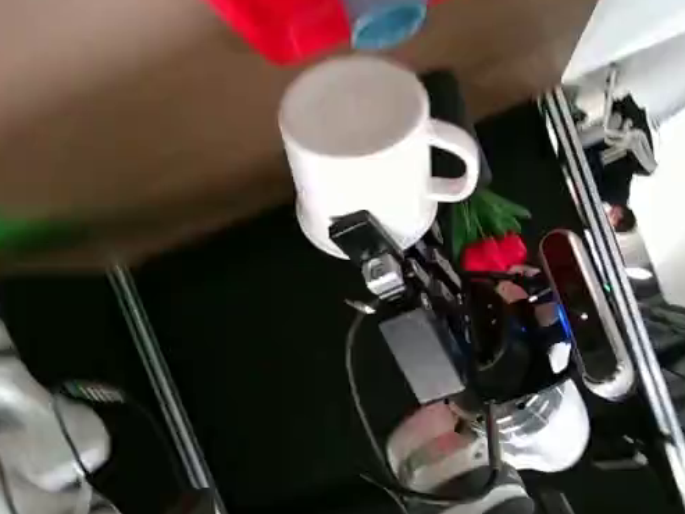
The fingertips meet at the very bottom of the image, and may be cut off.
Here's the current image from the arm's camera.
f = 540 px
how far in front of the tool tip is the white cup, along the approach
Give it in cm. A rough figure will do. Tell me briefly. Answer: Approx. 20 centimetres.
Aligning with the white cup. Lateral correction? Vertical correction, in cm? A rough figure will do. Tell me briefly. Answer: Just 2 centimetres left and 15 centimetres up.
